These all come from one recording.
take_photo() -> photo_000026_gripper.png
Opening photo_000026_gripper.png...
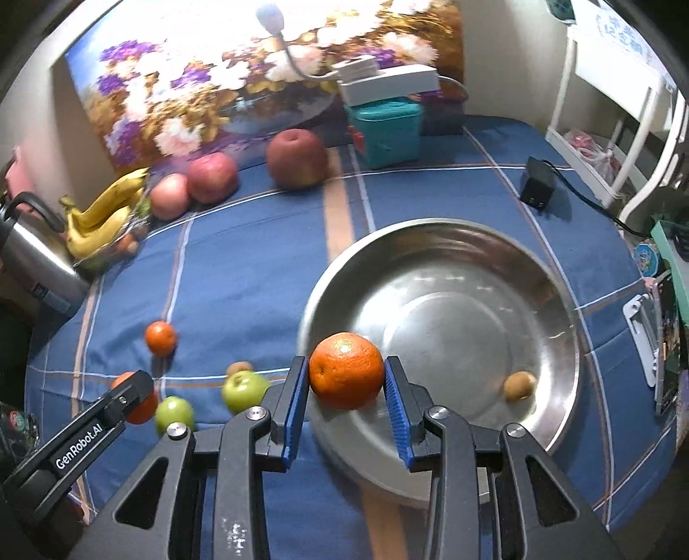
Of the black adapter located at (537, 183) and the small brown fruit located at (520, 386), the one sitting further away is the black adapter.
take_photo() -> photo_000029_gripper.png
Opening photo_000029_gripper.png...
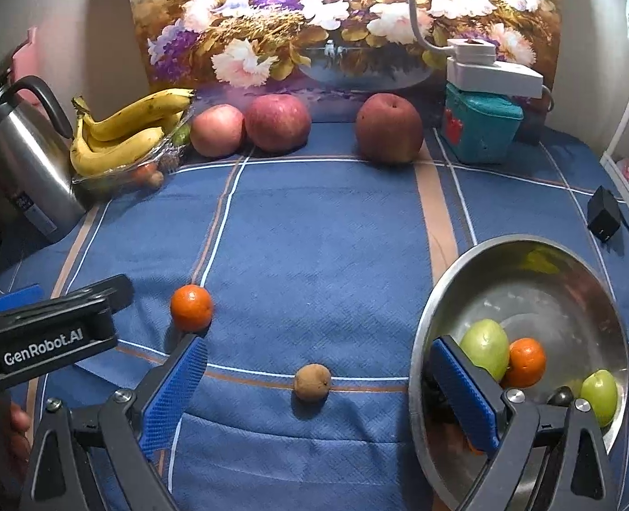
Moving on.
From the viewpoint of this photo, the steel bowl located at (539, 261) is 7.4 inches away.
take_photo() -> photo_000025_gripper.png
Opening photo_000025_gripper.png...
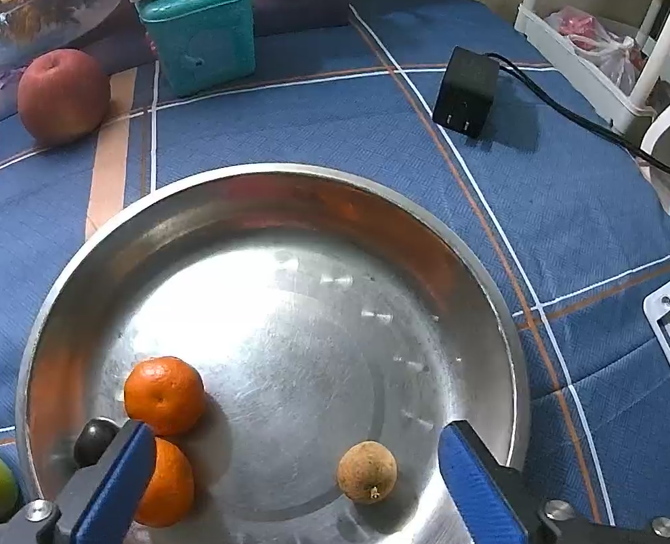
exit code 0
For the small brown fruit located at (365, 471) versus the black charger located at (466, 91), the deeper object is the black charger.
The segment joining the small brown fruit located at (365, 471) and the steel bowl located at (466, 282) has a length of 3.9 inches.
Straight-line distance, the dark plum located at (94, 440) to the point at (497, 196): 10.6 inches.
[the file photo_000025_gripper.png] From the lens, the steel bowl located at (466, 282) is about 7.6 inches away.
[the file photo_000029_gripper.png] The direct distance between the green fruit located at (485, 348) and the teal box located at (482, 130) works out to 9.1 inches.
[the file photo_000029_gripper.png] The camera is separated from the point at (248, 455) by 6.0 inches.
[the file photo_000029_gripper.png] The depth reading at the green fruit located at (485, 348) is 5.7 inches.
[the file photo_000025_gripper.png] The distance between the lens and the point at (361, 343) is 8.0 inches.
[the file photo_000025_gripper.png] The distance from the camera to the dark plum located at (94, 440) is 6.0 inches.
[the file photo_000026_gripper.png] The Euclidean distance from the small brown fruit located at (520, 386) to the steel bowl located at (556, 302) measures 3.3 inches.
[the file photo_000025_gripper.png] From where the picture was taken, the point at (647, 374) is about 7.9 inches away.
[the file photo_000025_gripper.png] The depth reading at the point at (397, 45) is 13.5 inches.
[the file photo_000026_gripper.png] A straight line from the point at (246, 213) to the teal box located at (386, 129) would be 7.8 inches long.
